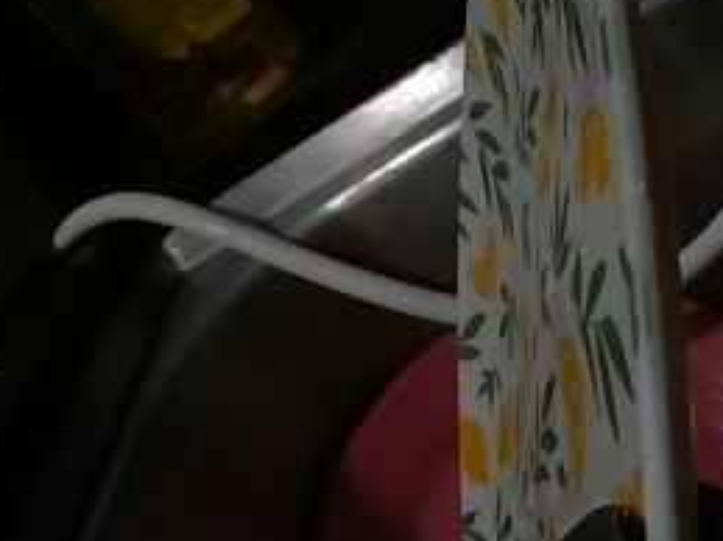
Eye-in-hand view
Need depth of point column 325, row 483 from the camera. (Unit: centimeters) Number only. 45.3
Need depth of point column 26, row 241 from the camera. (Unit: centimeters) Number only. 49.3
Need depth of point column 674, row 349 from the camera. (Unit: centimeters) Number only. 7.9
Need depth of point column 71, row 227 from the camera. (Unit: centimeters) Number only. 48.9
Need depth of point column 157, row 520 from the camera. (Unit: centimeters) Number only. 39.3
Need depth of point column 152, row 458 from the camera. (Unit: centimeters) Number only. 40.5
